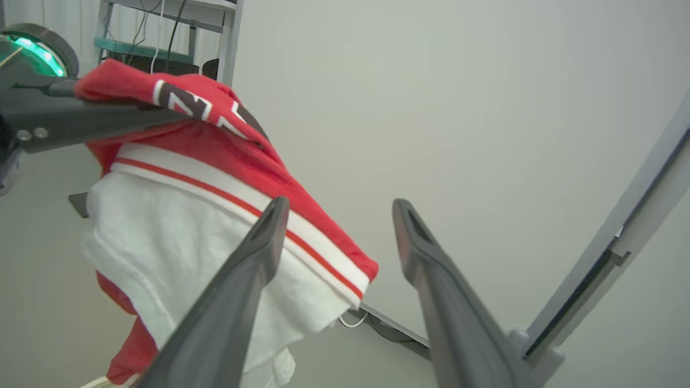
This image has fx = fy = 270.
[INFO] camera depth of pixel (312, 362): 63.9 cm
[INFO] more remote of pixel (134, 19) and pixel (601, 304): pixel (134, 19)
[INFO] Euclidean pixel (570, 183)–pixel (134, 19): 183.4 cm
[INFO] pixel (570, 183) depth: 48.4 cm
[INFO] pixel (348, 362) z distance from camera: 66.4 cm
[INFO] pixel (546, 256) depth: 53.0 cm
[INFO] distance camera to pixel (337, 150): 67.4 cm
